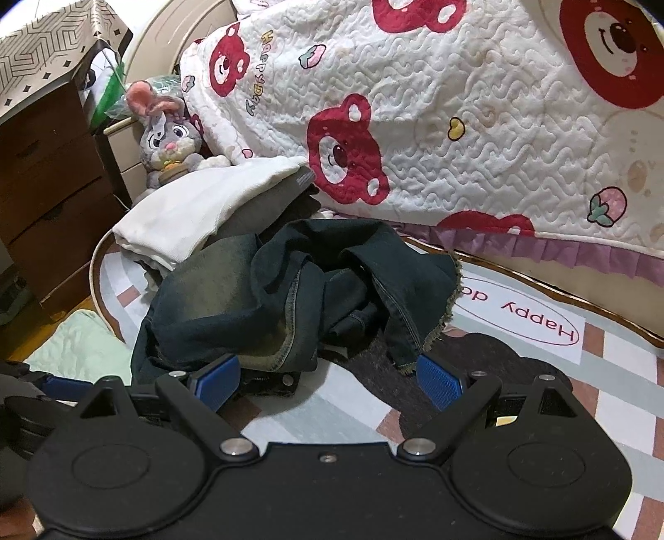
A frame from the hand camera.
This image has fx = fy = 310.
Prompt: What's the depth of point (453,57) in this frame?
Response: 36.6 cm.

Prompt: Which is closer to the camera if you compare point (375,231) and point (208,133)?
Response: Point (375,231).

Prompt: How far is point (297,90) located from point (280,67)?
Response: 8.7 cm.

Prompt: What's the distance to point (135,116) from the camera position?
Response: 74.3 cm.

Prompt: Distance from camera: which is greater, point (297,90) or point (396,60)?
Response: Point (297,90).

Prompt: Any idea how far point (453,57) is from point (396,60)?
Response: 11.0 cm.

